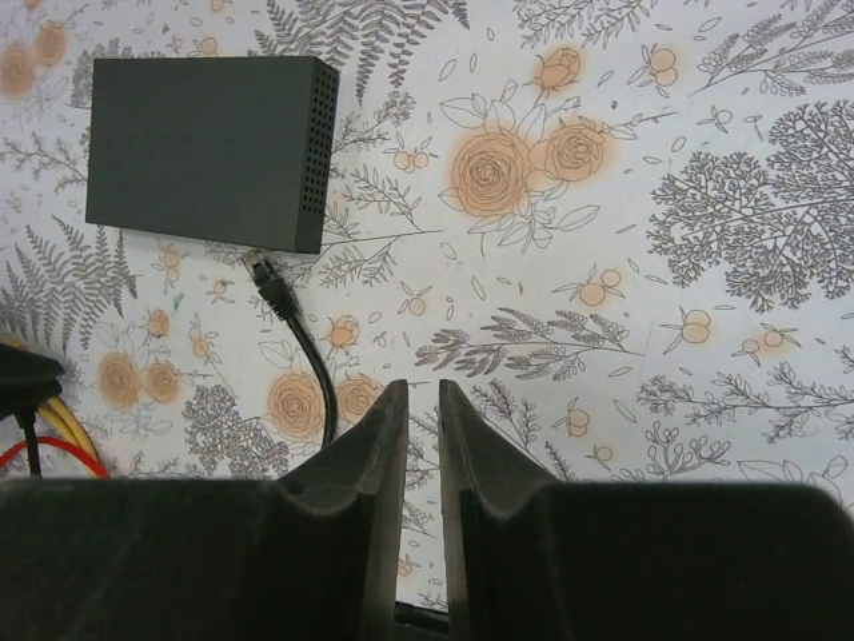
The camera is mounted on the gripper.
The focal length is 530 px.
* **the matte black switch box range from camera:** 28.6 centimetres
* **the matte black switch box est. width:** 9.7 centimetres
